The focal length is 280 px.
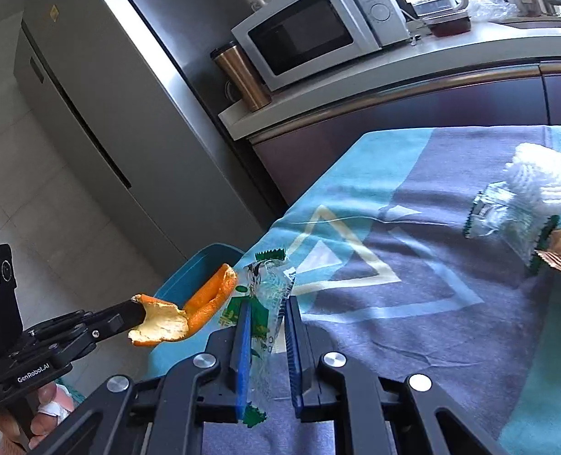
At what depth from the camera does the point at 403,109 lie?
48.1cm

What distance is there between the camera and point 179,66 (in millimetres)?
608

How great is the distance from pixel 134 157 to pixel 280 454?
91.2 centimetres

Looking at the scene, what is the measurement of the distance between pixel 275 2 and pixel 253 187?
1.758ft

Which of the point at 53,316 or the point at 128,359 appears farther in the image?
the point at 128,359

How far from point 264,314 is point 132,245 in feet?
4.917

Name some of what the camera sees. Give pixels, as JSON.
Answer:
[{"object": "white foam net", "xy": [556, 186]}, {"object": "clear wrapper", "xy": [501, 215]}]

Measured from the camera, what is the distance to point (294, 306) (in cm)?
11.0

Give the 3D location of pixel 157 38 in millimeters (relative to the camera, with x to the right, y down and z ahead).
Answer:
(-310, -496, 555)

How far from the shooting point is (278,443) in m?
0.136

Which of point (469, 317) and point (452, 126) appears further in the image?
point (452, 126)

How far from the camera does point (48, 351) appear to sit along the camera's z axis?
112 mm

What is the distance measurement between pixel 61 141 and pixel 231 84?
91.0 centimetres

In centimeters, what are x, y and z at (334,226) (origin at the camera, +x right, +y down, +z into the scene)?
(5.5, -0.1, 28.0)

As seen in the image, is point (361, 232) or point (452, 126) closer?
point (361, 232)

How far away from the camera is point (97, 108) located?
2.348ft

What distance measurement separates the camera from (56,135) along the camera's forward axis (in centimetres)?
95.3

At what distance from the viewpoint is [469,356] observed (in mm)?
121
